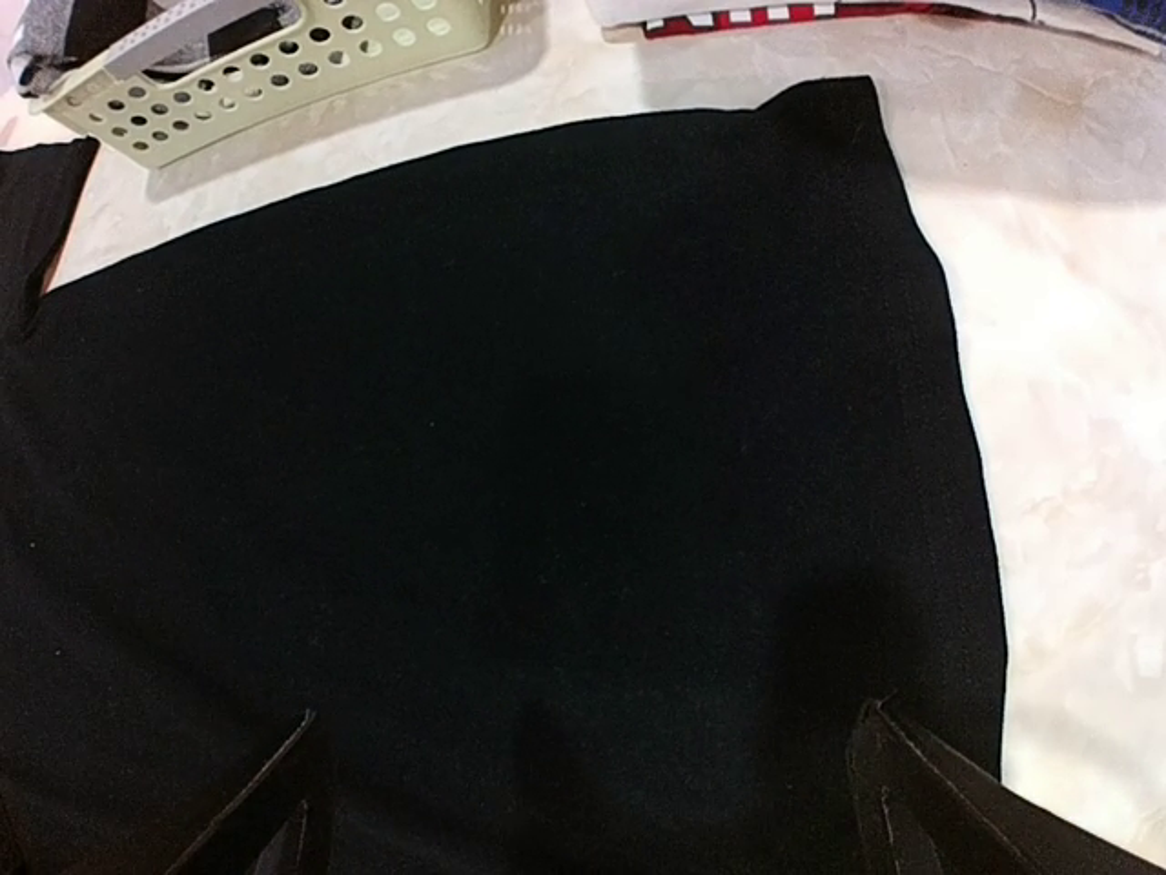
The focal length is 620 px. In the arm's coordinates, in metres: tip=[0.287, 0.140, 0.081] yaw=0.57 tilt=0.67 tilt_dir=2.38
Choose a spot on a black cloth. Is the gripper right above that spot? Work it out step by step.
Black cloth: pixel (543, 456)
Spot straight below the gripper: (639, 682)
Gap right in the picture ≈ -0.026 m
Gap up in the picture ≈ 0.064 m
Picture right, in the arm's axes = (cos(yaw), sin(yaw)) = (cos(0.57), sin(0.57)) = (0.842, 0.540)
Picture up, in the arm's axes = (-sin(yaw), cos(yaw)) = (-0.540, 0.842)
Move = gap right × picture right + gap up × picture up = -0.026 × (0.842, 0.540) + 0.064 × (-0.540, 0.842) = (-0.056, 0.040) m
Target = tip + move = (0.287, 0.140) + (-0.056, 0.040) = (0.231, 0.180) m
Distance to move = √((-0.056)² + 0.040²) = 0.069 m
Lined up (within 0.02 m)? 0.069 ≥ 0.02, so no
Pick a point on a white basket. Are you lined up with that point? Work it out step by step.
White basket: pixel (347, 44)
Spot straight below the gripper: (639, 682)
Gap right in the picture ≈ -0.101 m
Gap up in the picture ≈ 0.225 m
Picture right, in the arm's axes = (cos(yaw), sin(yaw)) = (cos(0.57), sin(0.57)) = (0.842, 0.540)
Picture up, in the arm's axes = (-sin(yaw), cos(yaw)) = (-0.540, 0.842)
Move = gap right × picture right + gap up × picture up = -0.101 × (0.842, 0.540) + 0.225 × (-0.540, 0.842) = (-0.207, 0.135) m
Target = tip + move = (0.287, 0.140) + (-0.207, 0.135) = (0.080, 0.275) m
Distance to move = √((-0.207)² + 0.135²) = 0.247 m
Lined up (within 0.02 m)? 0.247 ≥ 0.02, so no
